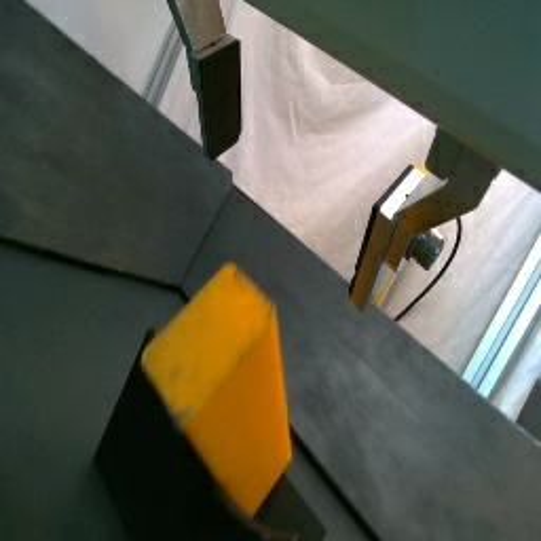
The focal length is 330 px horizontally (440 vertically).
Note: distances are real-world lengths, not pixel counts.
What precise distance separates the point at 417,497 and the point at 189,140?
503 millimetres

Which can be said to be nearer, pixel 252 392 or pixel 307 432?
pixel 252 392

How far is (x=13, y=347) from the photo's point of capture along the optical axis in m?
0.234

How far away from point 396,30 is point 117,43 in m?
1.043

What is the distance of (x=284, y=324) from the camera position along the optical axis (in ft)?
1.529

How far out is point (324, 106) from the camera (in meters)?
0.726

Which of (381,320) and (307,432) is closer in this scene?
(307,432)

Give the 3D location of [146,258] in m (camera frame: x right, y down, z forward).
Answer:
(-0.162, -0.014, 0.455)

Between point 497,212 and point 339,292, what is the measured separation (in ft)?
0.878

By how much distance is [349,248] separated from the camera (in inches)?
24.22

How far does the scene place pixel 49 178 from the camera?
1.167 feet

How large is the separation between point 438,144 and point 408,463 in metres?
0.339

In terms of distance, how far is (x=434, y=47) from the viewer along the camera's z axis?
70 mm

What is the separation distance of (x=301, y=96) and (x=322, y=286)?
0.407 meters

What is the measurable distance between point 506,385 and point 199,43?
0.513 m

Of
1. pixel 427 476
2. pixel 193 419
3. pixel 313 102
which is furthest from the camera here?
pixel 313 102

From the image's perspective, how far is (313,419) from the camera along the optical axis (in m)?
0.388

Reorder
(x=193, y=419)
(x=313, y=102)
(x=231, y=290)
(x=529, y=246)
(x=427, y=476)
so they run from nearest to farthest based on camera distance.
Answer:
(x=193, y=419), (x=231, y=290), (x=427, y=476), (x=529, y=246), (x=313, y=102)

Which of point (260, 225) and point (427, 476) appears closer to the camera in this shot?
point (427, 476)

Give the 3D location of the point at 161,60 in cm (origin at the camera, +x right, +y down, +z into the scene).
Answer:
(-29.5, -45.9, 94.6)

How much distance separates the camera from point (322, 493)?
339 millimetres

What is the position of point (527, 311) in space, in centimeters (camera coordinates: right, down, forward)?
(35.4, 3.9, 44.1)

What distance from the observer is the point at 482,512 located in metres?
0.335
